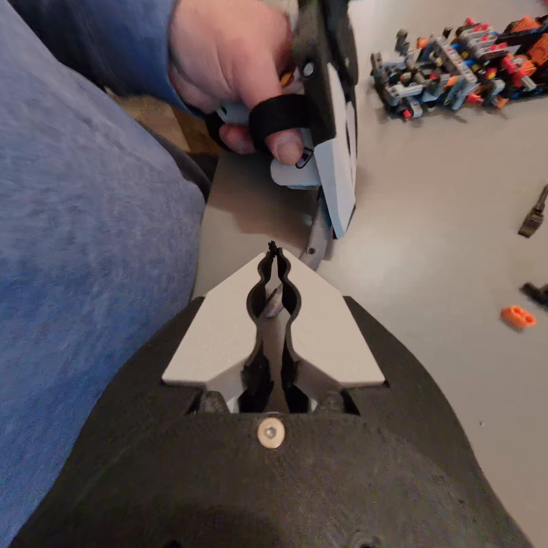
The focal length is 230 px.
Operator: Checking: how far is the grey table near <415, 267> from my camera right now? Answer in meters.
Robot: 0.178 m.
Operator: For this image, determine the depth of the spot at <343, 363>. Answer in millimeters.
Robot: 68 mm.
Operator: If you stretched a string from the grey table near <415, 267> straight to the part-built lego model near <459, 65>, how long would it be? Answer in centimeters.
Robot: 20.8 cm.
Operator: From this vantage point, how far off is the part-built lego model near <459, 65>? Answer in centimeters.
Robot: 21.9 cm.
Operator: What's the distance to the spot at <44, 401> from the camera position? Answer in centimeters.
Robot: 7.5 cm.
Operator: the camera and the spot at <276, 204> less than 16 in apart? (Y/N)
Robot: Y.
